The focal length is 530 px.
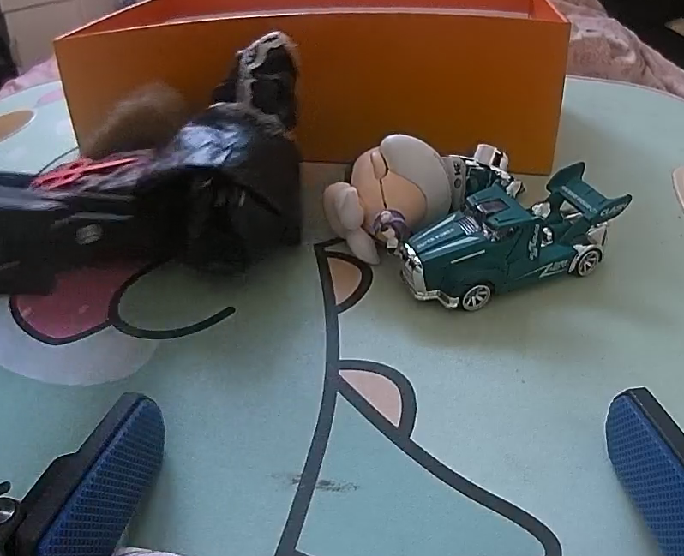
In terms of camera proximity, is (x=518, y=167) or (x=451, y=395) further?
(x=518, y=167)

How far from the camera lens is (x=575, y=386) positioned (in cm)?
13.3

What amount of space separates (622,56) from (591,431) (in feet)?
2.212

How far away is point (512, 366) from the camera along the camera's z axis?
142 millimetres

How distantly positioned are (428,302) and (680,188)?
0.134 metres

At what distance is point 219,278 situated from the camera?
0.587 feet

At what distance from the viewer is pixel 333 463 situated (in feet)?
0.411

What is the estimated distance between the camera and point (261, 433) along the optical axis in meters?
0.133

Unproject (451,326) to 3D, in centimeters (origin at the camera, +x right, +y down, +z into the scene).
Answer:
(3.3, 1.5, 15.6)

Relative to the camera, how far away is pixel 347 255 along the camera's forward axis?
0.186 meters

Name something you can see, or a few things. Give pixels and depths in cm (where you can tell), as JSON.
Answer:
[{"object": "doll", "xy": [402, 186], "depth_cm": 17.4}, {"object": "toy car", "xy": [505, 237]}]

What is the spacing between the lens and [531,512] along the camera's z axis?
0.354 feet

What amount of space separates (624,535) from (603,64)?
69.2 centimetres

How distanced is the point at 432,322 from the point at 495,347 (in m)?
0.021

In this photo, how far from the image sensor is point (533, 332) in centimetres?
15.0

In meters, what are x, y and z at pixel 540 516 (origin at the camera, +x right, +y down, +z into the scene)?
(0.045, 0.055, 0.107)

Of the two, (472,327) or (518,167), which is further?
(518,167)

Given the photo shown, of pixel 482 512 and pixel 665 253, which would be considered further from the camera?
pixel 665 253
